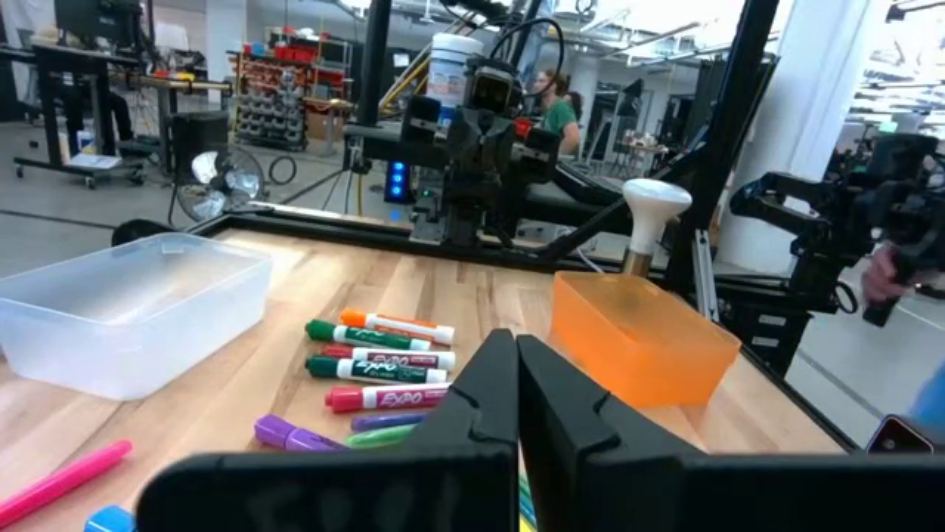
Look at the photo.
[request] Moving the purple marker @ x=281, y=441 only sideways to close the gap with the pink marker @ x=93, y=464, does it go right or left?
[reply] Left
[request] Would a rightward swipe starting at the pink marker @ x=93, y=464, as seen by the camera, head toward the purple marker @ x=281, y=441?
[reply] Yes
